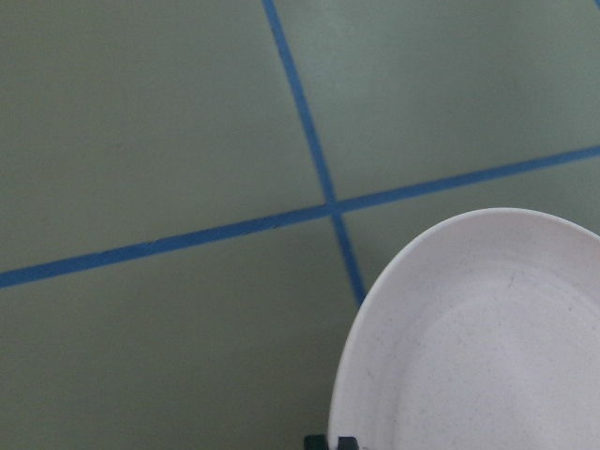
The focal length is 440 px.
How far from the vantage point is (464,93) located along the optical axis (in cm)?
45.1

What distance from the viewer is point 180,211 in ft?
1.107

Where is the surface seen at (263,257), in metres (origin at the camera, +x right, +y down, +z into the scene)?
(-0.029, 0.023, 0.342)

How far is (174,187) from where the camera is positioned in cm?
34.2

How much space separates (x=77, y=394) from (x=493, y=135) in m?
0.427

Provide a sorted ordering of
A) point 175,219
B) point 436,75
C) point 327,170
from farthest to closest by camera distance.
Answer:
1. point 436,75
2. point 327,170
3. point 175,219

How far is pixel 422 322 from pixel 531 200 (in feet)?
0.873

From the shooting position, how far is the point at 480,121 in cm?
44.4

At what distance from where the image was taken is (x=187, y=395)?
29.8cm

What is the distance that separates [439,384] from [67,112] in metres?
0.328

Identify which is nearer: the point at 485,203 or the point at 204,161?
the point at 204,161

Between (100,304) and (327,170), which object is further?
(327,170)

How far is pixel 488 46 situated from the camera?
482 millimetres

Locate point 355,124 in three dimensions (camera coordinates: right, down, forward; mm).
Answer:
(51, -96, 405)

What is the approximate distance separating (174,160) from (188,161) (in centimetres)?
1.1

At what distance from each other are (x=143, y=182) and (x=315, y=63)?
7.79 inches

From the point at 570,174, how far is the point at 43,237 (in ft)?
1.601

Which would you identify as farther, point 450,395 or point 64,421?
point 64,421

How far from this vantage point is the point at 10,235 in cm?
30.3

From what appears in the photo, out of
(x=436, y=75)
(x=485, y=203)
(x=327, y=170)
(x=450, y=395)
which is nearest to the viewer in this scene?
(x=450, y=395)

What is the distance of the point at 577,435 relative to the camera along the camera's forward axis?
225mm

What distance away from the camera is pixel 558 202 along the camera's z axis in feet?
1.428

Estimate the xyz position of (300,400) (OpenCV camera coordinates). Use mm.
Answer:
(0, 125, 315)
